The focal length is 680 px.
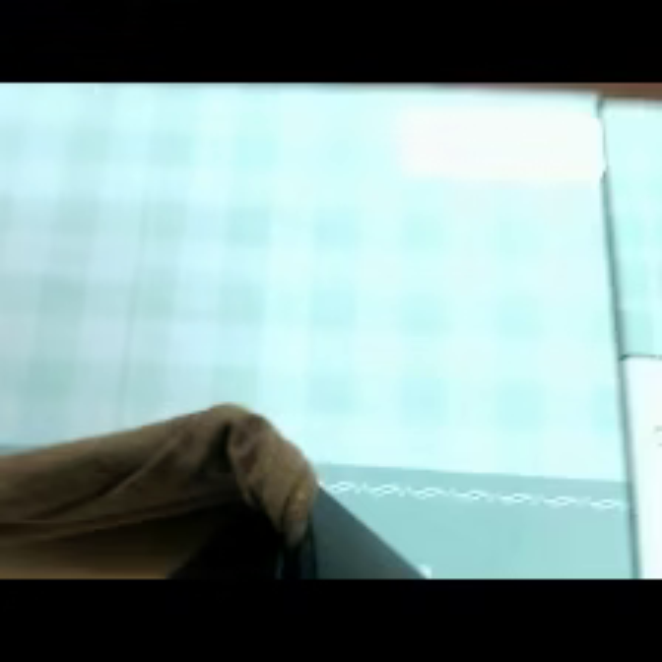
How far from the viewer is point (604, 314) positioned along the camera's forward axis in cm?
59.9

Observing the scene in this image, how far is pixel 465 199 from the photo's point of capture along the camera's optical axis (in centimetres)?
63.0

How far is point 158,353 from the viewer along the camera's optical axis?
0.589m

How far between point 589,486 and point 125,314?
0.419 meters

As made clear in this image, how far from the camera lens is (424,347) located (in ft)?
1.946

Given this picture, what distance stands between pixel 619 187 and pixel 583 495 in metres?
0.289

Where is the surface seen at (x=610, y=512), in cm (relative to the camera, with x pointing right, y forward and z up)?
(26.2, 55.2, -11.8)

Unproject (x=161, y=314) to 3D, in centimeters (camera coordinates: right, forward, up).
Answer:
(-11.2, 59.9, 4.7)

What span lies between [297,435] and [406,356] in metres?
0.119

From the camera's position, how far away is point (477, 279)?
609mm

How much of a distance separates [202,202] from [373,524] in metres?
0.328

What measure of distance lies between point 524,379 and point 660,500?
14.2 centimetres

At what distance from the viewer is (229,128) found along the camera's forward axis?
653 mm

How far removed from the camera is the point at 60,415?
0.572 meters

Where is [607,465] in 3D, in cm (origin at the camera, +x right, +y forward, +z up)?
(26.5, 56.3, -8.1)

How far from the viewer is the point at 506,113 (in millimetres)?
655

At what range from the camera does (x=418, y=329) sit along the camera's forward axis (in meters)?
0.598

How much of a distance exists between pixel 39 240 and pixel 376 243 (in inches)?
12.08
